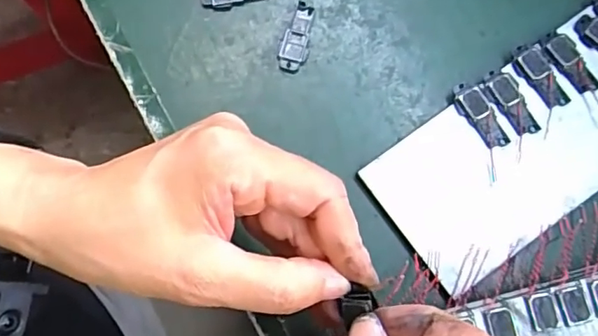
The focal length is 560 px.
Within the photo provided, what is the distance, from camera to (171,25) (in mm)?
313

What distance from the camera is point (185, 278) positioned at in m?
0.201

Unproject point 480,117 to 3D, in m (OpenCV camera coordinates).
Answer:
(0.096, -0.027, 0.298)

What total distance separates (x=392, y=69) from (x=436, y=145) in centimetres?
4.9

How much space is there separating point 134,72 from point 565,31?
0.238 metres

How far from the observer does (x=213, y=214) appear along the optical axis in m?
0.204

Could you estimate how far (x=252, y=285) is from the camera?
204 mm

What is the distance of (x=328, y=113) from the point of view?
30.7cm

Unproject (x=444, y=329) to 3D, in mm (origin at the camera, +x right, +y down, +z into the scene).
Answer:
(54, 60, 208)

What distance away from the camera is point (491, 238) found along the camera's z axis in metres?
0.284

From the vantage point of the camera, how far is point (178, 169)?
0.199 meters

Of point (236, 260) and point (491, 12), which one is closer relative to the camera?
point (236, 260)

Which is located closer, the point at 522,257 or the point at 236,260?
the point at 236,260

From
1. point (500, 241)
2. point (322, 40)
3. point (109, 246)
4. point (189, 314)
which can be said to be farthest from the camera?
point (189, 314)

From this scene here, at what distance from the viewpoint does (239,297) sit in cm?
20.5

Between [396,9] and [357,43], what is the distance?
0.031m

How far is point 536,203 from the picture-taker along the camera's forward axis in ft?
0.947

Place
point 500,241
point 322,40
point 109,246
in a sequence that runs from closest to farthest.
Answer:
point 109,246 → point 500,241 → point 322,40

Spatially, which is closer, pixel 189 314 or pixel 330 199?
pixel 330 199

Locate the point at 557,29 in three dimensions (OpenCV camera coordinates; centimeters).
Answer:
(14.2, -7.6, 30.8)

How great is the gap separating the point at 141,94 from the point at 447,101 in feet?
0.547

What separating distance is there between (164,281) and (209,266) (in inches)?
0.67

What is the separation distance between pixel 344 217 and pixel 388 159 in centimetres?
9.5
